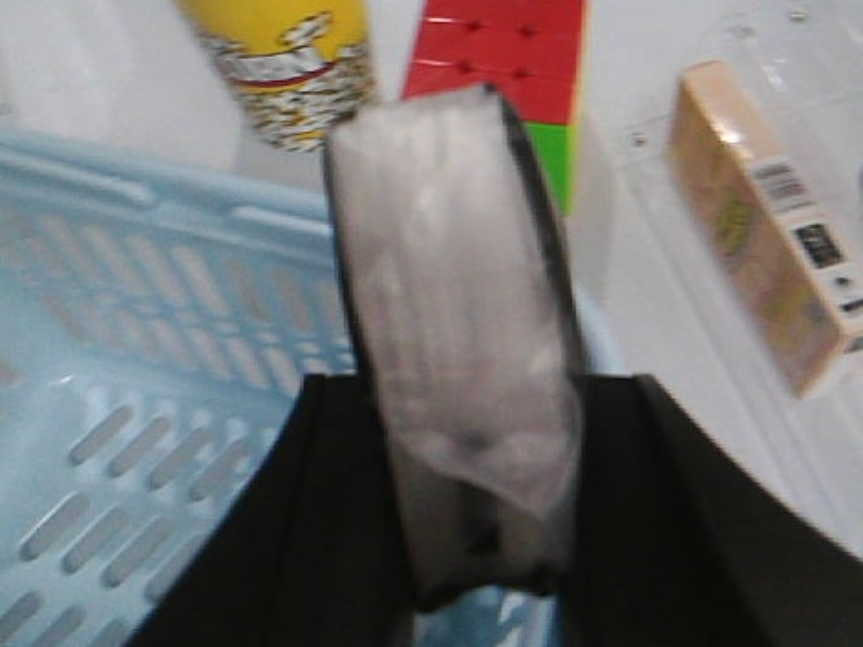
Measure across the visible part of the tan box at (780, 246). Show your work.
Real size ≈ 15.4 cm
Opposite edges: (682, 74), (842, 354)
Size in pixels = √((842 − 682)² + (354 − 74)²) = 322 px
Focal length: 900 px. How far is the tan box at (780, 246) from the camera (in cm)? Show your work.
Depth = focal length × real size ÷ size in pixels = 900 × 15.4 ÷ 322 = 43.0 cm
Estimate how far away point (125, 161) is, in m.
0.321
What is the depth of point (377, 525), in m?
0.079
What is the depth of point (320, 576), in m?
0.071
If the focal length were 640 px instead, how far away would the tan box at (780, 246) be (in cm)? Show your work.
Depth = focal length × real size ÷ size in pixels = 640 × 15.4 ÷ 322 = 30.6 cm
